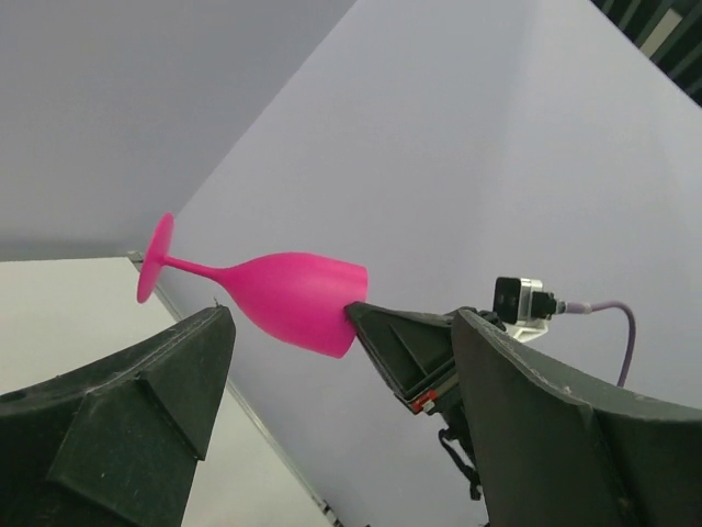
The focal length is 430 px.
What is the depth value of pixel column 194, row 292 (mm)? 918 mm
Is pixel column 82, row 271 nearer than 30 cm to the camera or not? No
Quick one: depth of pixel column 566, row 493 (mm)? 68 mm
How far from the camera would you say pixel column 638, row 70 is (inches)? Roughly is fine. 27 in
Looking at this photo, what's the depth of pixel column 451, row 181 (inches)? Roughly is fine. 30 in
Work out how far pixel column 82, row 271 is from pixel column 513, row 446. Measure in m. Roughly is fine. 0.85 m
